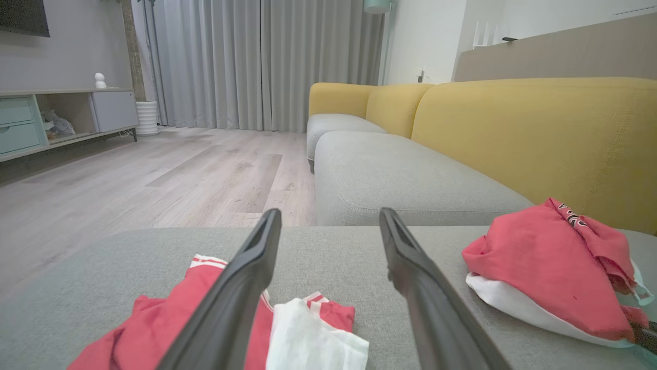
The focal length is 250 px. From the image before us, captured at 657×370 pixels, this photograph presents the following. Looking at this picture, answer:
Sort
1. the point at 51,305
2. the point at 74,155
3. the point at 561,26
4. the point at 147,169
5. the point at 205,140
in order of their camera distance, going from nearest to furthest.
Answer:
1. the point at 51,305
2. the point at 561,26
3. the point at 147,169
4. the point at 74,155
5. the point at 205,140

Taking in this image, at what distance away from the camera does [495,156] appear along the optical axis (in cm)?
86.5

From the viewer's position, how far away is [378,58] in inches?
130.19

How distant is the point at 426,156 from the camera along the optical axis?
0.96 m

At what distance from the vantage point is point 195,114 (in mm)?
3339

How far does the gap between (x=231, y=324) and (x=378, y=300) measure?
211 mm

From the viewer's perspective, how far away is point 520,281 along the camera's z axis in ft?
0.71

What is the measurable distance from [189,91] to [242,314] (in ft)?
12.79

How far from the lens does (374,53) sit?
327.7cm

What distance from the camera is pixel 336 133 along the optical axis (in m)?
1.39

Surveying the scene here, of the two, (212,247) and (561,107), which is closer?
(212,247)

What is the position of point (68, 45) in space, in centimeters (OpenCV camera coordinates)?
(-215.7, -124.7, 192.9)

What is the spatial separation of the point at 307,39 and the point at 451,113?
2686 mm

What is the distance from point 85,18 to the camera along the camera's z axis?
6.770 ft

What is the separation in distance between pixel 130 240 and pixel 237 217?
2.687 ft

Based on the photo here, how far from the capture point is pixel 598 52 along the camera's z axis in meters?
0.81

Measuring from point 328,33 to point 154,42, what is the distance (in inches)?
85.00

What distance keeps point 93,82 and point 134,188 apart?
5.633 feet

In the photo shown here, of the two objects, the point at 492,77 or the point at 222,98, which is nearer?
the point at 492,77

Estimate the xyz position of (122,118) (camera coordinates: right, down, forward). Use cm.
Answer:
(-182.9, -68.9, 216.0)

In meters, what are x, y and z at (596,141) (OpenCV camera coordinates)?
(0.630, -0.130, 0.560)

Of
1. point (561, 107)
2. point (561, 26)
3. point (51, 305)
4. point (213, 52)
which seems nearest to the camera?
point (51, 305)

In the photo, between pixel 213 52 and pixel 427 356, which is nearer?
pixel 427 356
